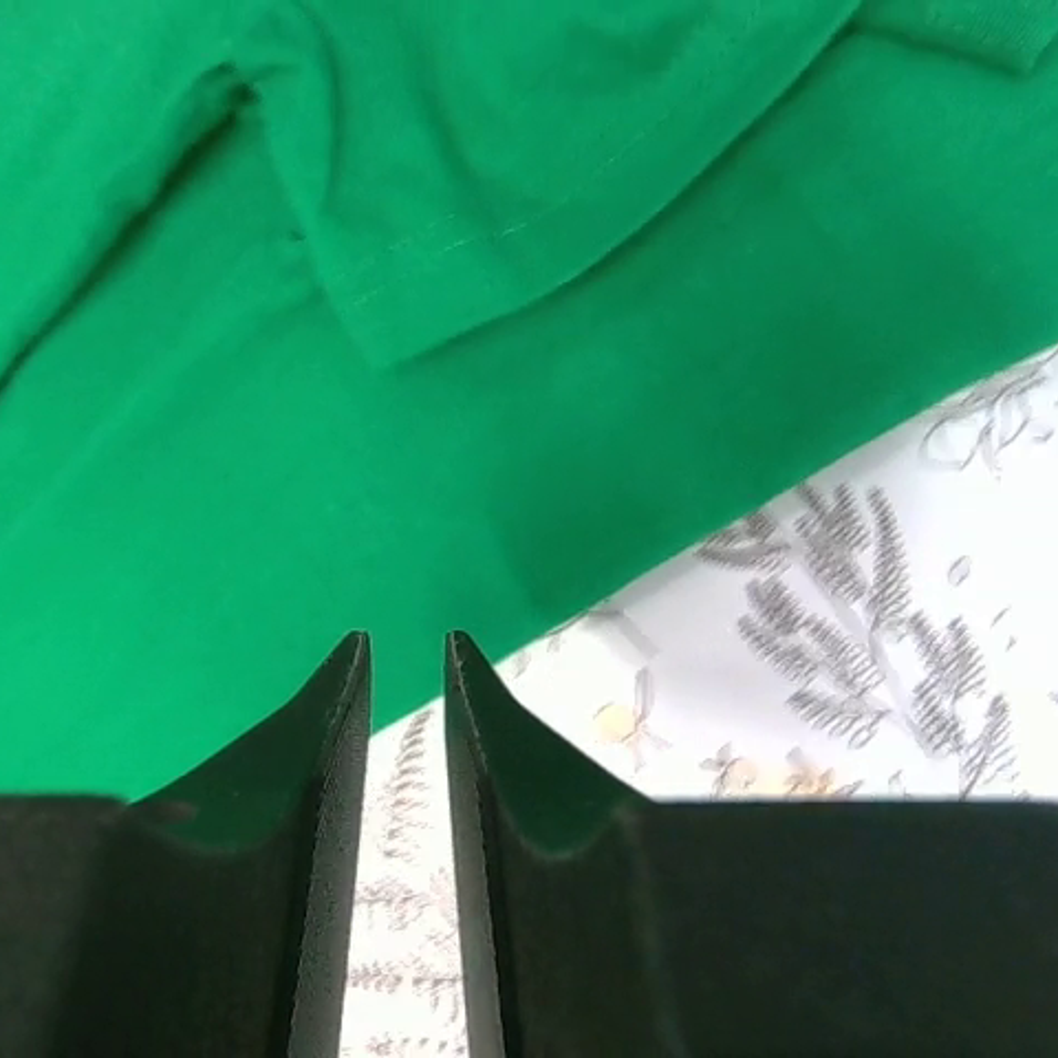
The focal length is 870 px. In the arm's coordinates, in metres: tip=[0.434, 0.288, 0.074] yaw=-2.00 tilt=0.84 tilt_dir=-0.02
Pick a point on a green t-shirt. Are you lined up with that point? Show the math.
Green t-shirt: at (170, 342)
Spot straight below the gripper: (495, 601)
Gap right in the image ≈ -0.087 m
Gap up in the image ≈ 0.060 m
Image right, in the arm's axes = (cos(yaw), sin(yaw)) = (cos(-2.00), sin(-2.00)) = (-0.416, -0.909)
Image up, in the arm's axes = (-sin(yaw), cos(yaw)) = (0.909, -0.416)
Move = gap right × image right + gap up × image up = -0.087 × (-0.416, -0.909) + 0.060 × (0.909, -0.416) = (0.091, 0.054) m
Target = tip + move = (0.434, 0.288) + (0.091, 0.054) = (0.525, 0.342) m
Distance to move = √(0.091² + 0.054²) = 0.106 m
Lined up (within 0.02 m)? 0.106 ≥ 0.02, so no
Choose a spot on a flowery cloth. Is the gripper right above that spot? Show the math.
Flowery cloth: at (893, 633)
Spot straight below the gripper: (495, 601)
Gap right in the image ≈ 0.079 m
Gap up in the image ≈ -0.001 m
Image right, in the arm's axes = (cos(yaw), sin(yaw)) = (cos(-2.00), sin(-2.00)) = (-0.416, -0.909)
Image up, in the arm's axes = (-sin(yaw), cos(yaw)) = (0.909, -0.416)
Move = gap right × image right + gap up × image up = 0.079 × (-0.416, -0.909) + (-0.001) × (0.909, -0.416) = (-0.034, -0.071) m
Target = tip + move = (0.434, 0.288) + (-0.034, -0.071) = (0.400, 0.217) m
Distance to move = √((-0.034)² + (-0.071)²) = 0.079 m
Lined up (within 0.02 m)? 0.079 ≥ 0.02, so no
